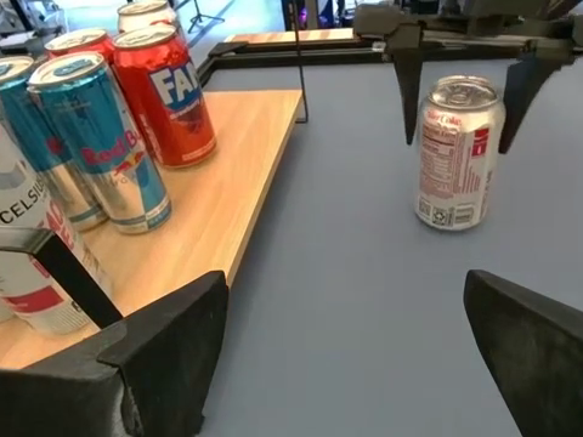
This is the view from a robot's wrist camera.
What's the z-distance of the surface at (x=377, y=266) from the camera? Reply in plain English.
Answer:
Measured from the camera, the surface at (x=377, y=266) is 14.0 inches away.
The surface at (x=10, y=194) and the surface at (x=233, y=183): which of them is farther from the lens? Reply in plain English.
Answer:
Comparing the surface at (x=10, y=194) with the surface at (x=233, y=183), the object at greater depth is the surface at (x=233, y=183).
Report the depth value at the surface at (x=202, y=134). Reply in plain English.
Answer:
In camera coordinates, the surface at (x=202, y=134) has a depth of 15.8 inches.
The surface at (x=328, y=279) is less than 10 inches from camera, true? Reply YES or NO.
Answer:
NO
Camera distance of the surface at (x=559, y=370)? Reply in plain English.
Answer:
The surface at (x=559, y=370) has a depth from the camera of 2.7 inches.
